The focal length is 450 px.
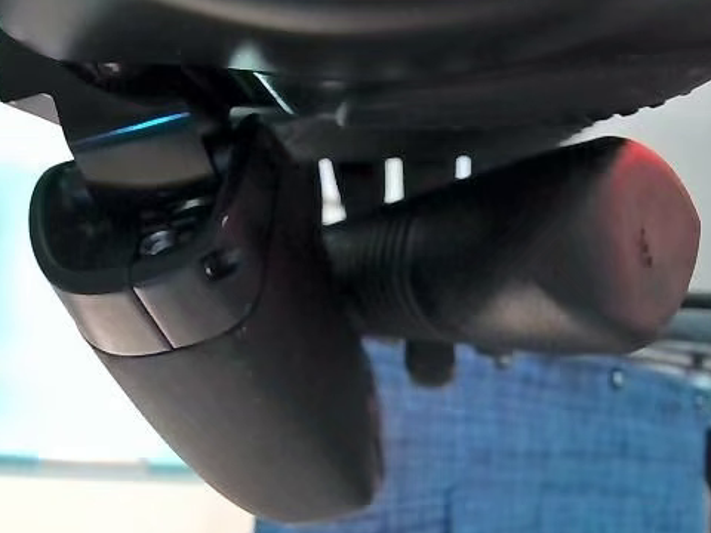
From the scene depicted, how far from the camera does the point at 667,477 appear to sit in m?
0.33

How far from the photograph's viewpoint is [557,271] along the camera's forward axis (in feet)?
0.19

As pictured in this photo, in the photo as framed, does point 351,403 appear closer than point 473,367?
Yes

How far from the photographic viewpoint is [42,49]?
0.167ft

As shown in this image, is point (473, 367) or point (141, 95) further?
point (473, 367)

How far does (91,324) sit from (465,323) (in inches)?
2.01

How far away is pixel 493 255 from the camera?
63mm

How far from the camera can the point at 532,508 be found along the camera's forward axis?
25.6cm

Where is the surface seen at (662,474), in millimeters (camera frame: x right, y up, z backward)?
(234, -158, -323)

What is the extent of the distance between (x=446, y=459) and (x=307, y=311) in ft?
0.64

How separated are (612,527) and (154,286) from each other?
0.36 meters

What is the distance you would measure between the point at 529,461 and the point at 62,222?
0.28 m

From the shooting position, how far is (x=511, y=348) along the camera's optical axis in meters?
0.07

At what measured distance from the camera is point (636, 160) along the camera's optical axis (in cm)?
6.1

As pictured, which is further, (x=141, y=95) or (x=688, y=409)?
(x=688, y=409)

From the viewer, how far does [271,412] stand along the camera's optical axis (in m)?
0.07

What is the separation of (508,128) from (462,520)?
22.4cm

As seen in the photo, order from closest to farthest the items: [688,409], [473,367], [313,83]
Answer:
[313,83]
[473,367]
[688,409]

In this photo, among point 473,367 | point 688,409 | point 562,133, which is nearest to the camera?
point 562,133

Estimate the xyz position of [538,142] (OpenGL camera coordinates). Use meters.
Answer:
(0.030, 0.020, -0.075)

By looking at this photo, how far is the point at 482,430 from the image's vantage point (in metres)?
0.24

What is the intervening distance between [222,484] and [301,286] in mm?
37

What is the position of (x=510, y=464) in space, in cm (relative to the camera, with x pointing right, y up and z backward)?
(9.1, -11.6, -25.2)
